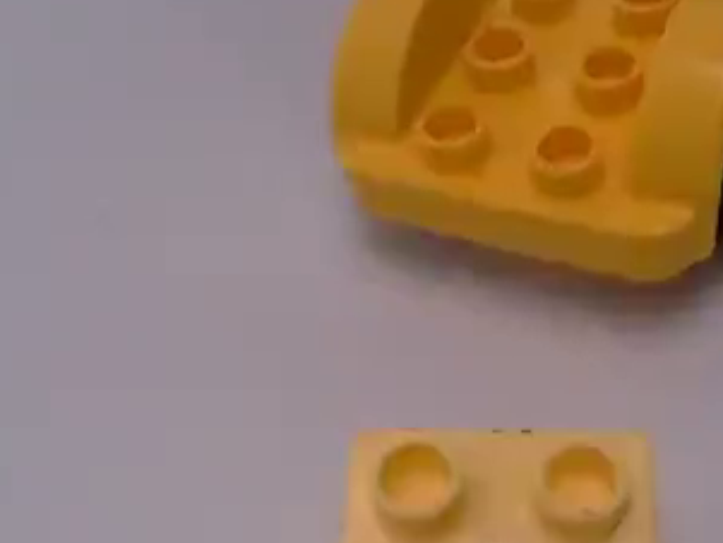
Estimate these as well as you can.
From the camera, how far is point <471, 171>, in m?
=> 0.126 m
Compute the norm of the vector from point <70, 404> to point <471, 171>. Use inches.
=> 2.7 in
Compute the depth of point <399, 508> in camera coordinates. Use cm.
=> 8.9 cm
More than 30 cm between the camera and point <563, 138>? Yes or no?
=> no
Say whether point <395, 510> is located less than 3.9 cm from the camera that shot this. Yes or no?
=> no
